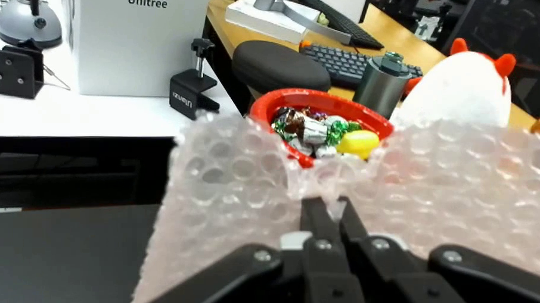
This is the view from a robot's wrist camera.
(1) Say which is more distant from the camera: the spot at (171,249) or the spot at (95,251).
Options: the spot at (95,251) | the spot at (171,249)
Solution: the spot at (95,251)
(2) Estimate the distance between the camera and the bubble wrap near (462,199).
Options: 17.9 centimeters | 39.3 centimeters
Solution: 17.9 centimeters
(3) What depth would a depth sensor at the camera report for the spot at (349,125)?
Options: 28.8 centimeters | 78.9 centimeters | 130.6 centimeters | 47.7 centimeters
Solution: 47.7 centimeters
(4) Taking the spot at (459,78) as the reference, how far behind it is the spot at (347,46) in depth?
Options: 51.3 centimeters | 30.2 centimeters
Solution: 51.3 centimeters
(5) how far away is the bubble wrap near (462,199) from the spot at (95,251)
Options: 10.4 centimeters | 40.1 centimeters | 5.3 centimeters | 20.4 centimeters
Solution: 40.1 centimeters
